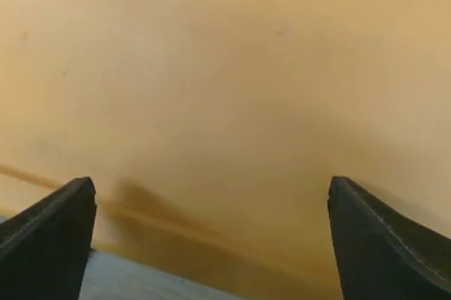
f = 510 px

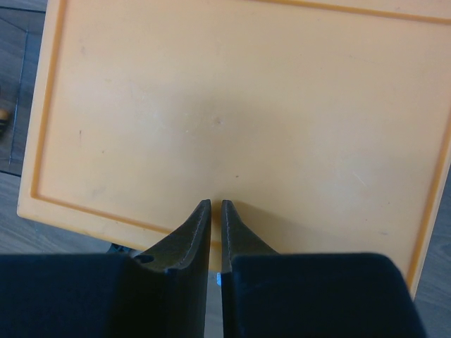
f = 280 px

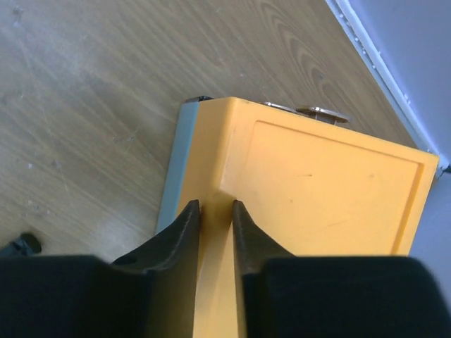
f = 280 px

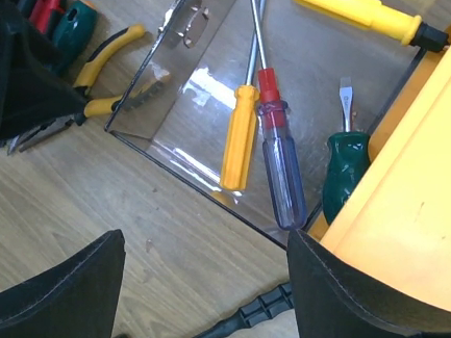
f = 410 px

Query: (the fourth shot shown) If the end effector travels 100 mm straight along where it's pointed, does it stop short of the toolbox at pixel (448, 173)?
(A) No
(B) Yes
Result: A
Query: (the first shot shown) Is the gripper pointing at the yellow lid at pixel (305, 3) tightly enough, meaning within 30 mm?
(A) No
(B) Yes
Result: A
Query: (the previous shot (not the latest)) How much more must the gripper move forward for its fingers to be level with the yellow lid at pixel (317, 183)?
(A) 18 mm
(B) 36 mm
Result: A
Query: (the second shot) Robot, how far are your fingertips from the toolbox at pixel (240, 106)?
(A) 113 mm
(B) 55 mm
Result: B
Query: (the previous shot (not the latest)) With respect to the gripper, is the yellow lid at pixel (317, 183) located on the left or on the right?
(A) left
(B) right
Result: B
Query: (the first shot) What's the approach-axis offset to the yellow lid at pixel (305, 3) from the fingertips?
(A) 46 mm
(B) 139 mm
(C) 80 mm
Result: A
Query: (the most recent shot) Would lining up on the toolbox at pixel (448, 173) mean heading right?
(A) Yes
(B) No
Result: A
